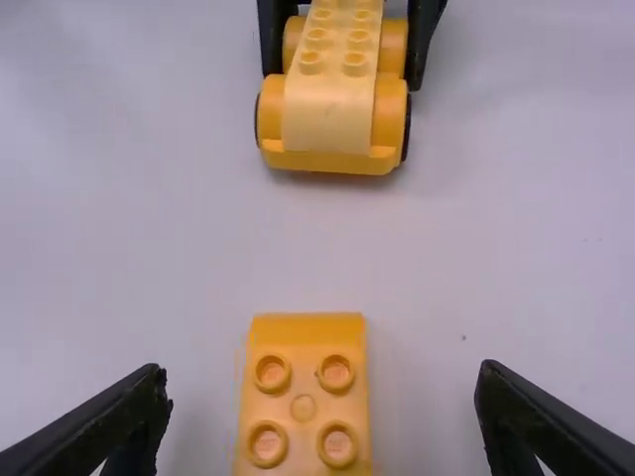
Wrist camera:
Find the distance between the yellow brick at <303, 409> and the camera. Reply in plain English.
From where the picture was taken, the yellow brick at <303, 409> is about 9.2 centimeters away.

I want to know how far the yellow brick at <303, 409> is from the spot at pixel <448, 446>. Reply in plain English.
Measured in 3D, the distance from the yellow brick at <303, 409> to the spot at pixel <448, 446> is 4.5 centimeters.

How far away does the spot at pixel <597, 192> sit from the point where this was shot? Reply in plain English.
Relative to the camera, the spot at pixel <597, 192> sits at a depth of 15.2 centimeters.

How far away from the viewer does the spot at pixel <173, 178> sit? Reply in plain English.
Relative to the camera, the spot at pixel <173, 178> sits at a depth of 17.2 centimeters.

